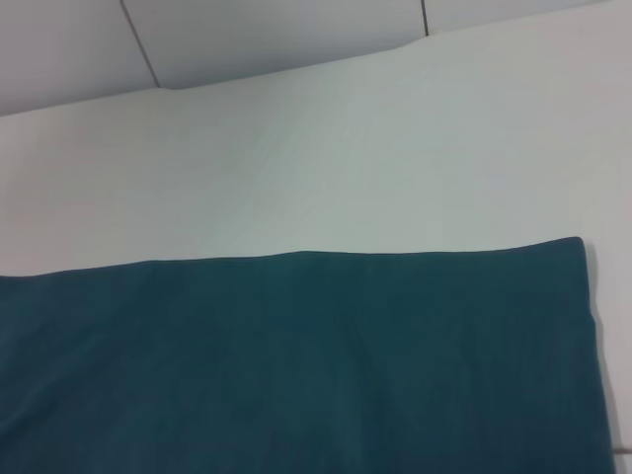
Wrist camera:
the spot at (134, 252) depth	22.5 inches.
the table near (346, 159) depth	23.9 inches.
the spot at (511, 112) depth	23.5 inches.
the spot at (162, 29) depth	33.3 inches.
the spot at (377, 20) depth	31.3 inches.
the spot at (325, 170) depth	23.7 inches.
